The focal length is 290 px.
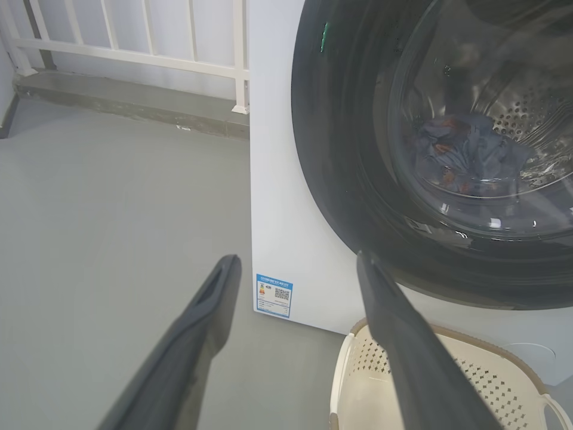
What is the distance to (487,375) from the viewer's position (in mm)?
411

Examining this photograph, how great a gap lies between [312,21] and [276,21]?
0.187 feet

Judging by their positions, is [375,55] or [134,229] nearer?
[375,55]

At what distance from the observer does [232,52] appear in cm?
94.5

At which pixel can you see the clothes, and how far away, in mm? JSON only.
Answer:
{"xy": [466, 152], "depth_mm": 380}

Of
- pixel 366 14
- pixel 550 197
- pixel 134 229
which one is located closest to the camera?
pixel 366 14

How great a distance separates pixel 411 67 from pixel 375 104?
0.046 meters

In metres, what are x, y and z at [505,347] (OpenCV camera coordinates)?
(0.340, 0.207, 0.426)

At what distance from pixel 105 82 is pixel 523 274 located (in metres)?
1.421

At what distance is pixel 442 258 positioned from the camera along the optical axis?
32.8cm

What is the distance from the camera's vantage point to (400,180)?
319 millimetres

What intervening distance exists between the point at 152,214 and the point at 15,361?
39.1cm

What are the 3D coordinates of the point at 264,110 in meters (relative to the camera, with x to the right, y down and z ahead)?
(-0.024, -0.113, 0.315)

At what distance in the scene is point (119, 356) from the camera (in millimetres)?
503

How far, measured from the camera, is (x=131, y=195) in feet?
2.738

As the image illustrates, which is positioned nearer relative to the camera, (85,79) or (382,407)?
(382,407)

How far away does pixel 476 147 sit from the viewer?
371 millimetres

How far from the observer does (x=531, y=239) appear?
316 mm
